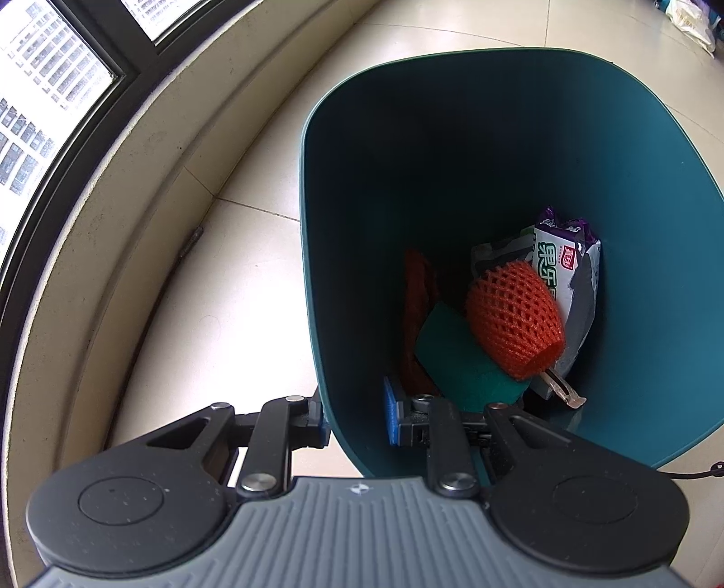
Estimate the distance from the camera to the teal trash bin near column 453, row 149. -> 0.20m.
Estimate the distance from the camera to the curved low wall near column 104, row 216. -> 0.37m.
Estimate the distance from the camera to point column 527, row 133. -> 0.18m.
Estimate the distance from the camera to point column 173, row 380. -> 0.43m.
Estimate the distance from the camera to point column 109, row 236. -> 0.38m.
Estimate the distance from the camera to point column 200, row 397. -> 0.42m.
